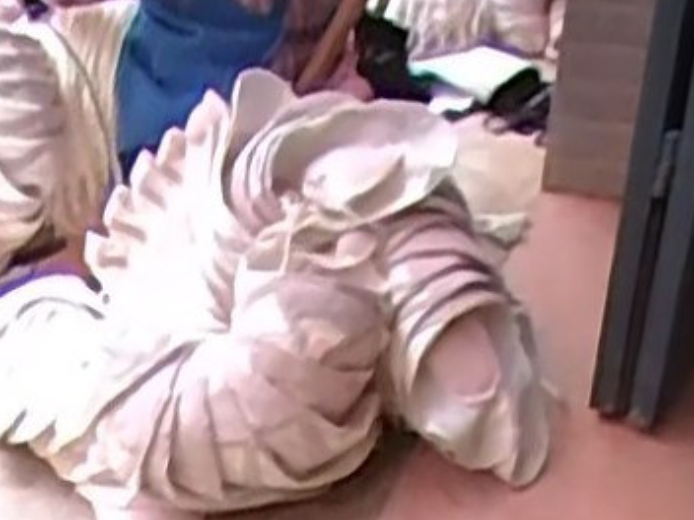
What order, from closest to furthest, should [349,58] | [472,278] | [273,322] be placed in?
[273,322] → [472,278] → [349,58]

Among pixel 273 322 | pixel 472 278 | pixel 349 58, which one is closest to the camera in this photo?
pixel 273 322

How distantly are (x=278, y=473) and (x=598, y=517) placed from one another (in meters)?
0.380

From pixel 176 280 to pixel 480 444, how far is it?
1.317ft

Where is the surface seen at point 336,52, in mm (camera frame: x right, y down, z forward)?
(-16, -306, 1851)

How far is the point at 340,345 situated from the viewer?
1.339m

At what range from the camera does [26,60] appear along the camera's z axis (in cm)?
165.3

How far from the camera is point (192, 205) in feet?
4.838

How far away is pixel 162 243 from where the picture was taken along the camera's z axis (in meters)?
1.479

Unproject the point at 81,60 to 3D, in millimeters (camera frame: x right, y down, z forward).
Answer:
(-370, -279, 1755)

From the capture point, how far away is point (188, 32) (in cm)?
175.8

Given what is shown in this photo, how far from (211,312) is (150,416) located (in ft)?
0.554

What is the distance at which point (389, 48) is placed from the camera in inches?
75.43

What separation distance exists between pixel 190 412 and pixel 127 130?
62.1 centimetres

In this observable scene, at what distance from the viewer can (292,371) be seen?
52.44 inches

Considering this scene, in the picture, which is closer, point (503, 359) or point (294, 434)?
point (294, 434)

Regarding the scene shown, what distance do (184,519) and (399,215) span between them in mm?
445

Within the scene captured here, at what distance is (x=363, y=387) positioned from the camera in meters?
1.394

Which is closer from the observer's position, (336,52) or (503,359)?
(503,359)

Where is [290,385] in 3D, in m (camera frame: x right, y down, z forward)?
(-0.060, 0.134, 1.342)

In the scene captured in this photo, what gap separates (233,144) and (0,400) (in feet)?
1.364

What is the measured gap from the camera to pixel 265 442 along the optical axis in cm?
133.5

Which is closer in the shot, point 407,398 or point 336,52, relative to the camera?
point 407,398
